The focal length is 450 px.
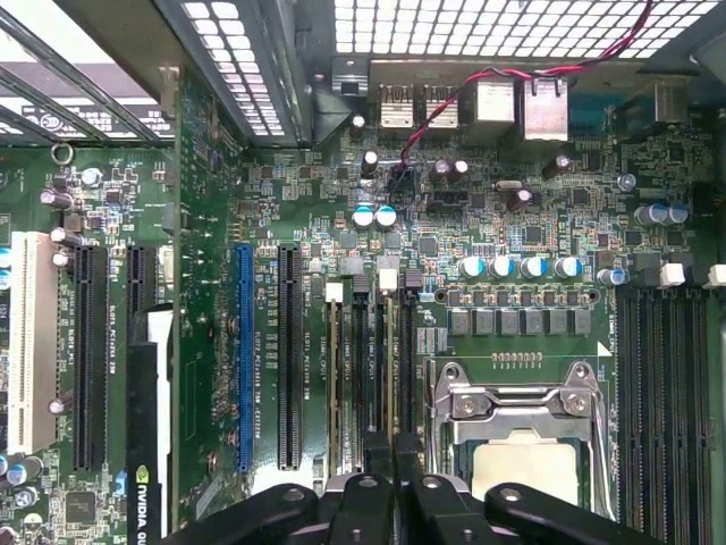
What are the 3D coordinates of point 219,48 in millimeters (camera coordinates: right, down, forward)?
(-36, -59, 113)

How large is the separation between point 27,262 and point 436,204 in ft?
0.532

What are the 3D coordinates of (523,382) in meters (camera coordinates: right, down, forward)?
(0.069, 0.044, 0.191)

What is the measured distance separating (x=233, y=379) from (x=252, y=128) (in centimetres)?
9.4

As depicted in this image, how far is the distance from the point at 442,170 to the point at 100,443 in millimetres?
178

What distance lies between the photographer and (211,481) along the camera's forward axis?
0.464 ft

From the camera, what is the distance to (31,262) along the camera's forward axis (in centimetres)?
17.2

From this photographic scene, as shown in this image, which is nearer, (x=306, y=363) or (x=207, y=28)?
(x=207, y=28)

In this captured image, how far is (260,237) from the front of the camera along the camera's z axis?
18.9 cm

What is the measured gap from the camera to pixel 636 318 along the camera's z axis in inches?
7.46

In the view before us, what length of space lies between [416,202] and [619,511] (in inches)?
6.16

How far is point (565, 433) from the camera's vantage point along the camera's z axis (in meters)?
0.184

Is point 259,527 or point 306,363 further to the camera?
point 306,363

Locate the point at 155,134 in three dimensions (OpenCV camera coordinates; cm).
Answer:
(-8.2, -5.8, 17.9)

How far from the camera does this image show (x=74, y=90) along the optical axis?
139mm

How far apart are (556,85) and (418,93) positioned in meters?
0.052

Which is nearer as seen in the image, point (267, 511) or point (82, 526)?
point (267, 511)

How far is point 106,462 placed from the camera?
0.604 feet

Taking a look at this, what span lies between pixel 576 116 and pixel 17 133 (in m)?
0.226

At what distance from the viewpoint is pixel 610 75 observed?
0.167 m

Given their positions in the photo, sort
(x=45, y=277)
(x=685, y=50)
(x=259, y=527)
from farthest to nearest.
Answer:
(x=45, y=277) → (x=685, y=50) → (x=259, y=527)

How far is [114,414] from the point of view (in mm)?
185

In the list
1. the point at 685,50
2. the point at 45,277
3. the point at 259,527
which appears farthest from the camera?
the point at 45,277
